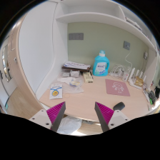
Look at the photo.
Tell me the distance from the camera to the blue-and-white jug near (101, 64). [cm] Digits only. 58.2
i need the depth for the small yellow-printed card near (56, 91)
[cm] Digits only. 44.5
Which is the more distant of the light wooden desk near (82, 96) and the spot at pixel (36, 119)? light wooden desk near (82, 96)
